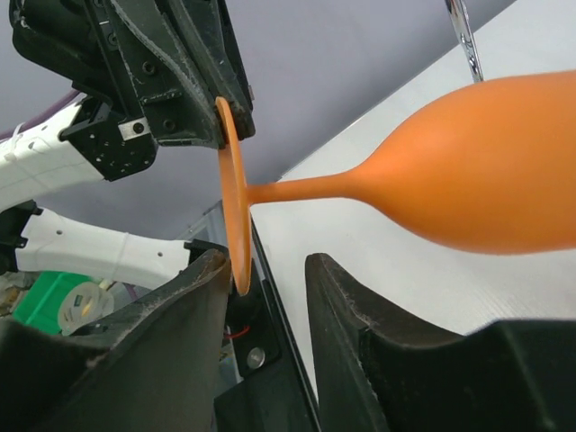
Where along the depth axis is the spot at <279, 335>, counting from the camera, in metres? It's roughly 0.544 m from the lens.
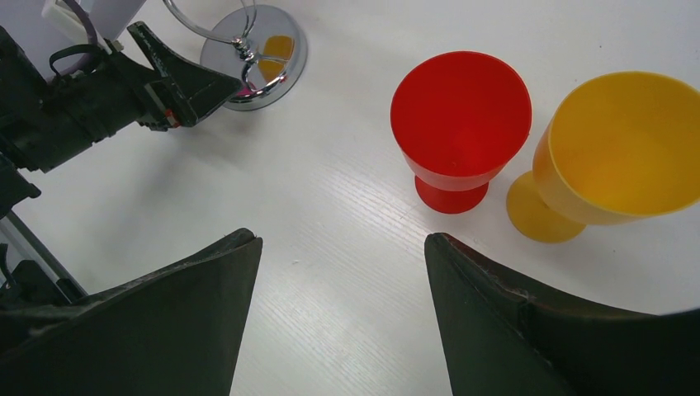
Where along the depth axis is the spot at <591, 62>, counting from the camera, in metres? It's roughly 0.367 m from the lens.
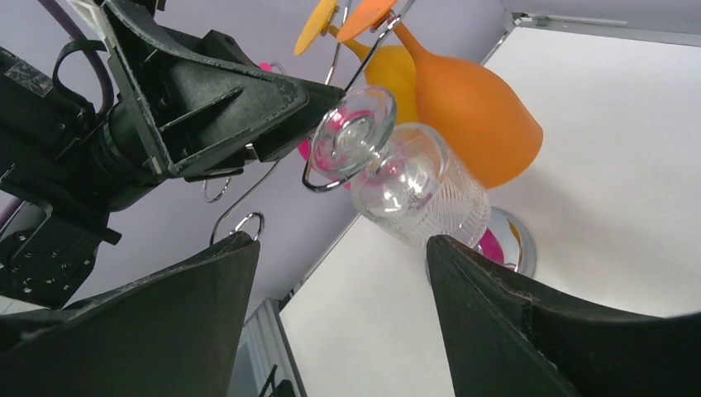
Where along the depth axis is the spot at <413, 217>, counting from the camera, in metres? It's roughly 0.186 m from the lens.
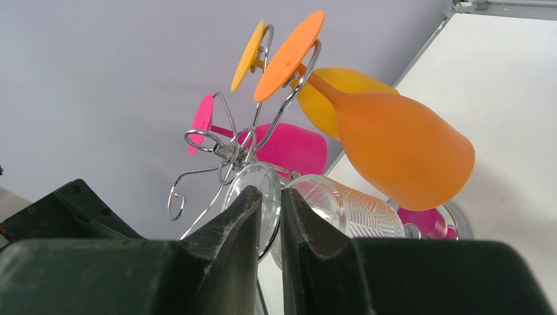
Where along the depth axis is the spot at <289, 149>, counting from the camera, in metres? It's roughly 0.365 m from the lens.
